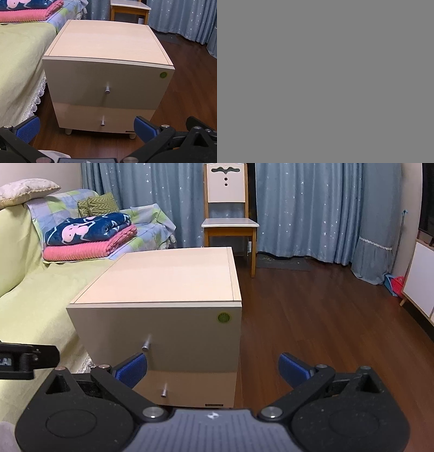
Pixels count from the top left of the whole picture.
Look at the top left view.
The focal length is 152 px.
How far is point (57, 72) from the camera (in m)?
0.476
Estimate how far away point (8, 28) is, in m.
0.869
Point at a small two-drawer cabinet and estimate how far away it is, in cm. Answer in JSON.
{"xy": [107, 80], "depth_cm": 47.7}
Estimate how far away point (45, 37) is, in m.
0.815
